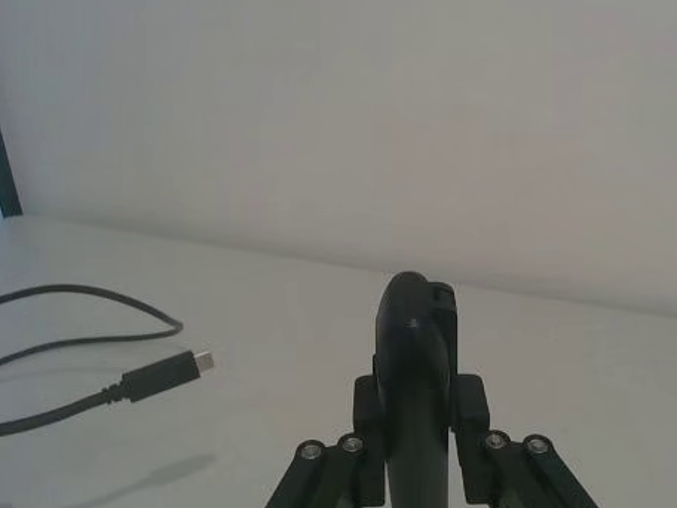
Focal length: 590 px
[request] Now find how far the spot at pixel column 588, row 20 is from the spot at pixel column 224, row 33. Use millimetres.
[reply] 376 mm
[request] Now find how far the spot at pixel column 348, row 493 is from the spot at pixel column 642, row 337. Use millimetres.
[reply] 489 mm
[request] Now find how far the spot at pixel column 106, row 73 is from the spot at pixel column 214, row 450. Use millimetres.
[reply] 510 mm
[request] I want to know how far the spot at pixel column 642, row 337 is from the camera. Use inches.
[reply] 21.0 in
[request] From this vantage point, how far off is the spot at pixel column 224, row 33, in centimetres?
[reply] 65.2 cm
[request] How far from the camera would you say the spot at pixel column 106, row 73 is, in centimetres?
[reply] 73.3 cm
